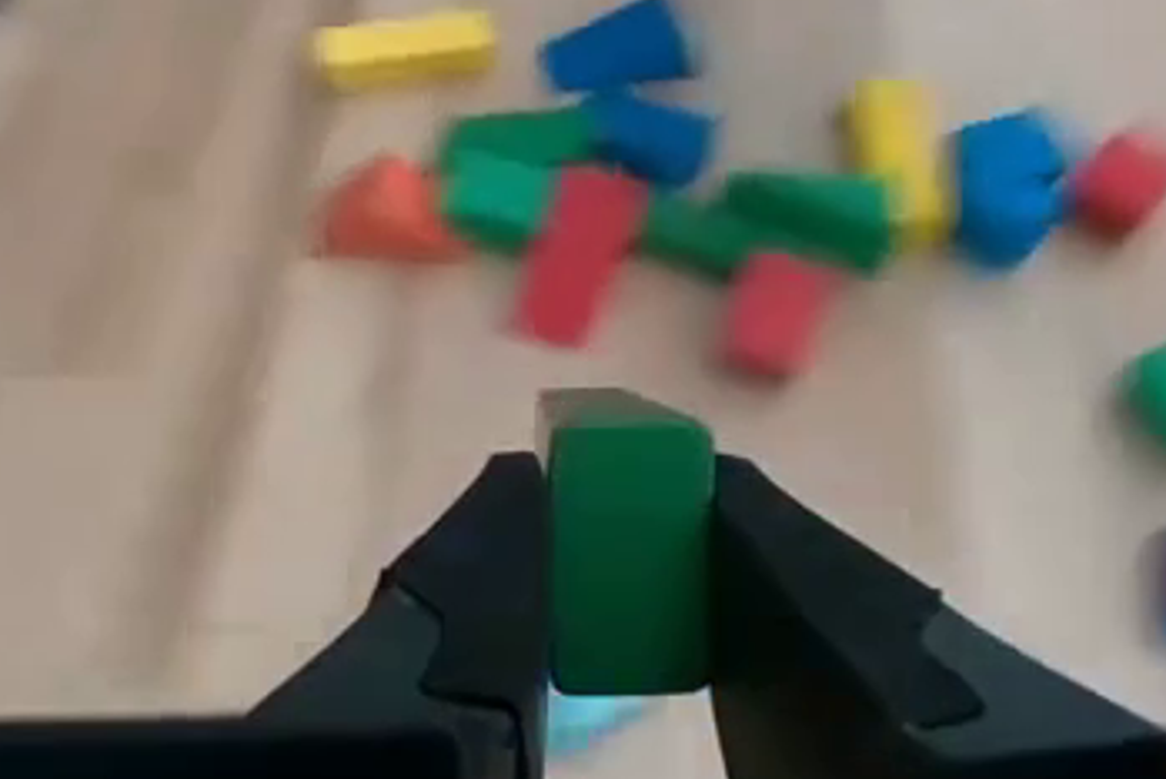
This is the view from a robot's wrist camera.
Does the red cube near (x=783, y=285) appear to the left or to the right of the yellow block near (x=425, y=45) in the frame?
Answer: right
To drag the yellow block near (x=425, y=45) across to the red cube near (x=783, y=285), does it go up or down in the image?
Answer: down
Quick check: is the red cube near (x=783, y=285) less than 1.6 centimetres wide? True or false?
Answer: false
